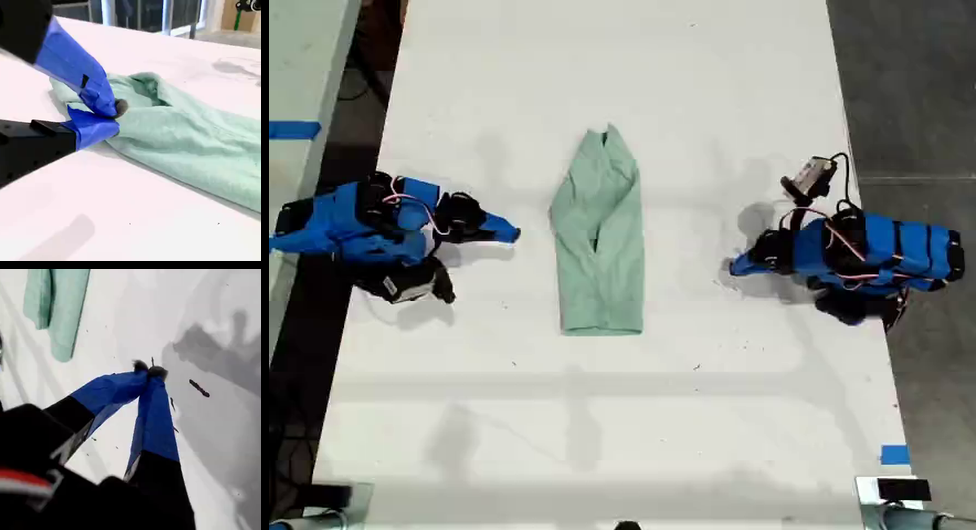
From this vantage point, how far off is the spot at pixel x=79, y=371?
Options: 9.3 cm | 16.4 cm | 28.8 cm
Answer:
28.8 cm
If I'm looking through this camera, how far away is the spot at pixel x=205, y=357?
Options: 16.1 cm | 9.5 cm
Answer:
16.1 cm
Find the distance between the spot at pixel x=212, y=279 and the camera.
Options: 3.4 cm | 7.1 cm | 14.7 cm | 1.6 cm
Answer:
14.7 cm
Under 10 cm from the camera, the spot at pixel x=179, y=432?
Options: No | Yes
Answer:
No
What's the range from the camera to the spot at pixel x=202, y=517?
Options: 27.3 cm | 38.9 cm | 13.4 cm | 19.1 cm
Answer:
19.1 cm
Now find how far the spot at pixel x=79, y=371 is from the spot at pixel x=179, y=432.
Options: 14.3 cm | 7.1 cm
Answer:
14.3 cm
